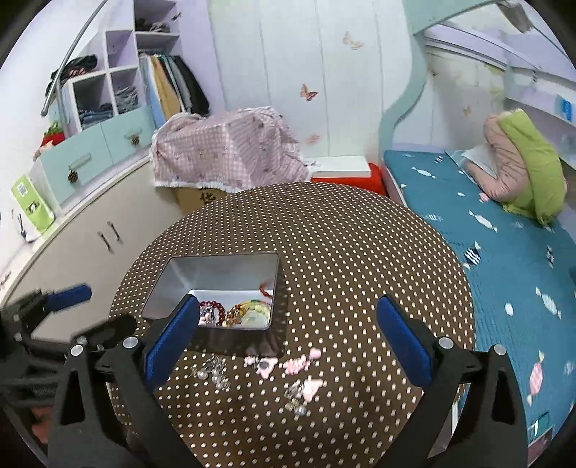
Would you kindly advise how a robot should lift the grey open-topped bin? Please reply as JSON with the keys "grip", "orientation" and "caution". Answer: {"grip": "hold it firmly by the rim or opposite sides", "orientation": "keep it level with the opening facing up", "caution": "move slowly so the small items inside do not spill"}
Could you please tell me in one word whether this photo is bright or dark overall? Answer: Bright
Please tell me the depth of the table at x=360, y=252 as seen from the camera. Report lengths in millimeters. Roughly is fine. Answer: 316 millimetres or so.
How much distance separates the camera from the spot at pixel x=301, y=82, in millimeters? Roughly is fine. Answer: The spot at pixel x=301, y=82 sits about 1278 millimetres away.
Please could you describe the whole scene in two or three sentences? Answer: A dark, patterned surface in a room holds a grey open-topped bin with small items inside, and more small pink, white and grey pieces lie in front of it. Behind it are a pale pink patterned cloth and white cabinet doors, with open shelves of folded and hanging fabric to the left. On the right is a teal patterned surface with a pink cushion and green fabric, and black gripper parts with blue sections show in the foreground.
